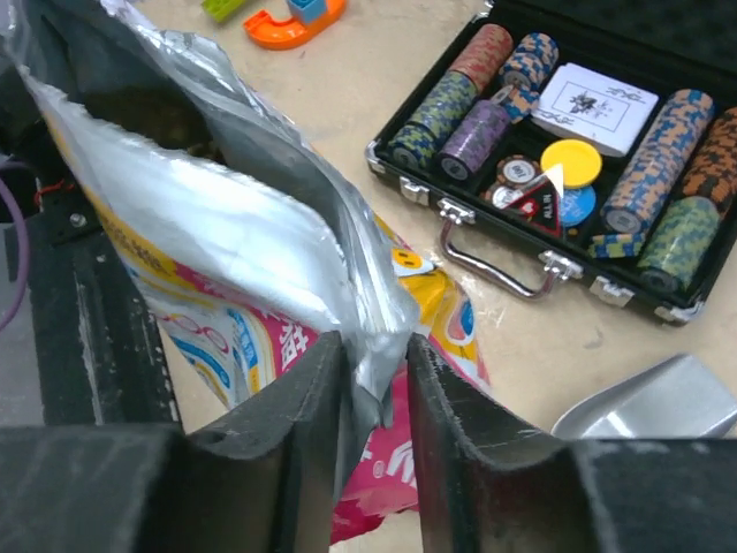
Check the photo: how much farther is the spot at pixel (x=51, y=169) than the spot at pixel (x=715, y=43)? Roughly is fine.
With the spot at pixel (x=715, y=43) set to zero depth, the spot at pixel (x=51, y=169) sits at 93 millimeters.
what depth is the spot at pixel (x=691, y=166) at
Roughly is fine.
The camera is separated from the spot at pixel (x=691, y=166) by 404 millimeters.
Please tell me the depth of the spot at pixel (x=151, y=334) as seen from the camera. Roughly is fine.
Seen from the camera, the spot at pixel (x=151, y=334) lies at a depth of 449 millimeters.
